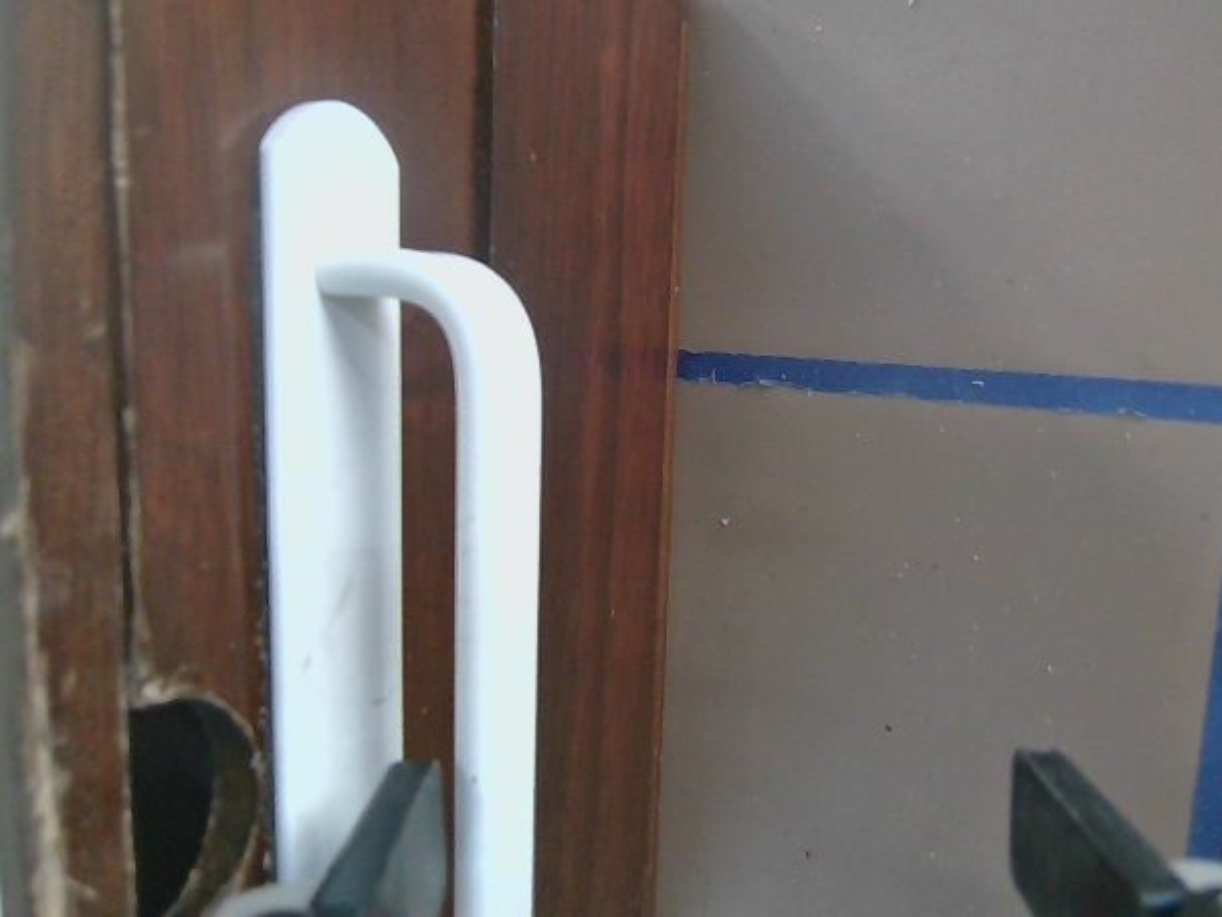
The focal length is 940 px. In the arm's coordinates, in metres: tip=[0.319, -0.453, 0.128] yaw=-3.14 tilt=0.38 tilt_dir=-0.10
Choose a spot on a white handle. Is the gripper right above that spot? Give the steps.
White handle: pixel (338, 271)
Going straight down, the gripper lands at: (855, 597)
Error right in the image ≈ -0.043 m
Error up in the image ≈ 0.084 m
Image right, in the arm's axes = (cos(yaw), sin(yaw)) = (cos(-3.14), sin(-3.14)) = (-1.000, -0.002)
Image up, in the arm's axes = (-sin(yaw), cos(yaw)) = (0.002, -1.000)
Move = error right × image right + error up × image up = -0.043 × (-1.000, -0.002) + 0.084 × (0.002, -1.000) = (0.043, -0.084) m
Target = tip + move = (0.319, -0.453) + (0.043, -0.084) = (0.362, -0.537) m
Length of the move = √(0.043² + (-0.084)²) = 0.094 m
Lined up (within 0.02 m)? 0.094 ≥ 0.02, so no
